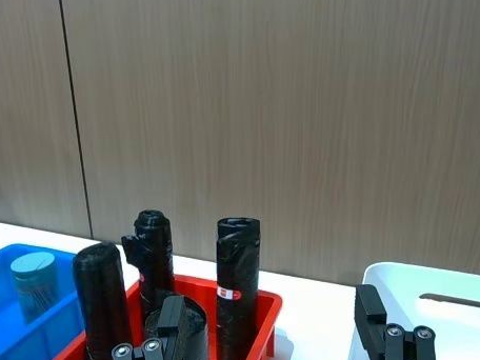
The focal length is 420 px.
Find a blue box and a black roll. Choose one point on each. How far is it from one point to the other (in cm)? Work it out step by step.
Blue box: pixel (12, 348), depth ≈ 38.9 cm
Black roll: pixel (98, 275), depth ≈ 36.0 cm
Gap in the image plane ≈ 12.2 cm
Depth gap = 38.9 − 36.0 = 2.9 cm
Distance = √(gap in the image plane² + depth gap²) = √(12.2² + 2.9²) = 12.5 cm
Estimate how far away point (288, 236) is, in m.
0.630
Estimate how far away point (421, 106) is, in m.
0.517
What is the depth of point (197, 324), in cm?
26.9
